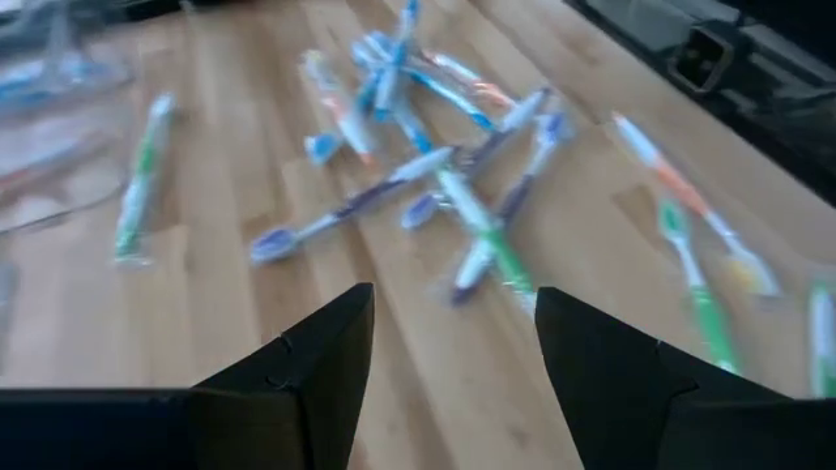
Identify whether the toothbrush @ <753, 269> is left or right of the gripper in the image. right
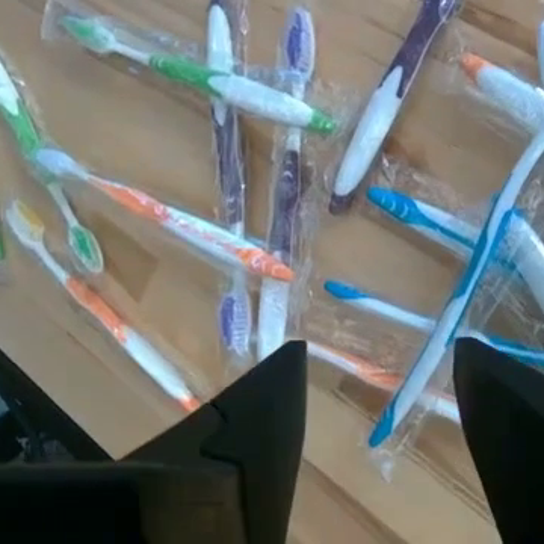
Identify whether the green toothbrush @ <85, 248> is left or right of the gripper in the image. left
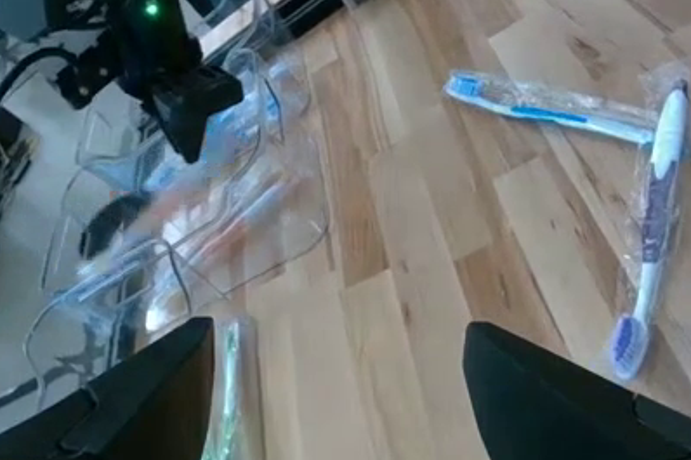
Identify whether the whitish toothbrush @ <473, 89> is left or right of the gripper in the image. right
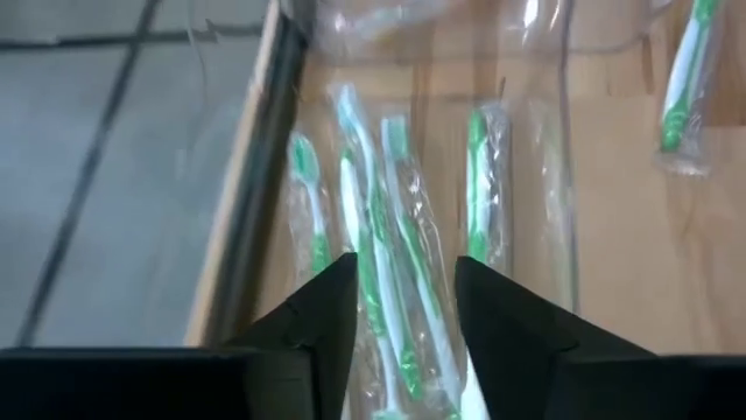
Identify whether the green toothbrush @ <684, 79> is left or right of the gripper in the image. right
